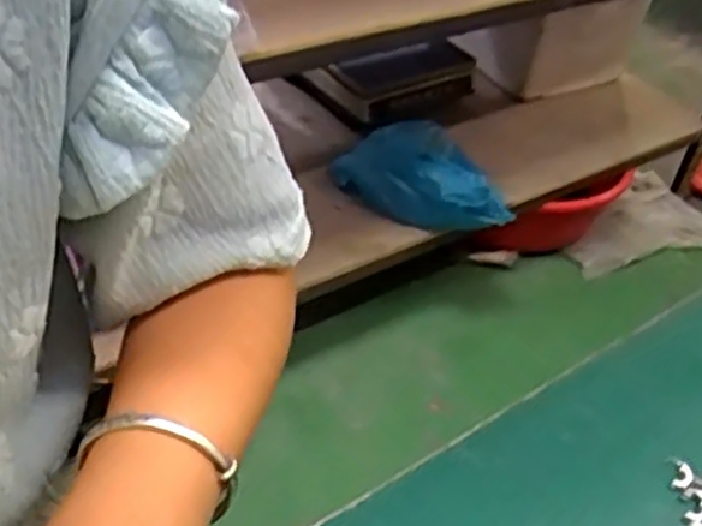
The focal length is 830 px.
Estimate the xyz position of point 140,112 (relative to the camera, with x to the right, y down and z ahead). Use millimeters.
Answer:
(-63, -45, 246)

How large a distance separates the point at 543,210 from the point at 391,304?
30.5 centimetres

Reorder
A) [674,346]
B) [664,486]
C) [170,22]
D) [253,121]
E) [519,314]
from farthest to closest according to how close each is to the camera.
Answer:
[519,314] > [674,346] > [664,486] > [253,121] > [170,22]

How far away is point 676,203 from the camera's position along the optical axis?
1680 mm

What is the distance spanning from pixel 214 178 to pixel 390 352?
1032mm

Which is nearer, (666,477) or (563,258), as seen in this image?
(666,477)

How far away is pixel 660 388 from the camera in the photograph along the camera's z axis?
41.1 centimetres

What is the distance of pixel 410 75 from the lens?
1.572 metres

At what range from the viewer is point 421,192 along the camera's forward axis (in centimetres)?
127.1

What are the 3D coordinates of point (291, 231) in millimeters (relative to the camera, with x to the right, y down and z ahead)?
(-26, -14, 357)

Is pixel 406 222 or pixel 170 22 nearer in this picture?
pixel 170 22

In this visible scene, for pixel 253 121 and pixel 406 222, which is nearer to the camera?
pixel 253 121

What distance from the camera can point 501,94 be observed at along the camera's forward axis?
65.09 inches

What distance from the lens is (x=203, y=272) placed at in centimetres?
33.2

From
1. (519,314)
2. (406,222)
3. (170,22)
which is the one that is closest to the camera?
(170,22)

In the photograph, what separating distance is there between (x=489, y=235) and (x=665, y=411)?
104.1 centimetres

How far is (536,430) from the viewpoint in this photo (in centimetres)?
38.1

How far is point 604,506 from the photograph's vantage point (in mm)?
356

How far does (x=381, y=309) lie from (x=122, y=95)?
1.206 meters

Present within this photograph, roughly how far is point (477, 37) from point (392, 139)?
53.4 cm

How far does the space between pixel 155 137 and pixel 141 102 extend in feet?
0.037

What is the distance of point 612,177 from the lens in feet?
4.881

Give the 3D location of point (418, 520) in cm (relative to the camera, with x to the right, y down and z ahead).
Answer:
(2.8, 10.6, 34.1)
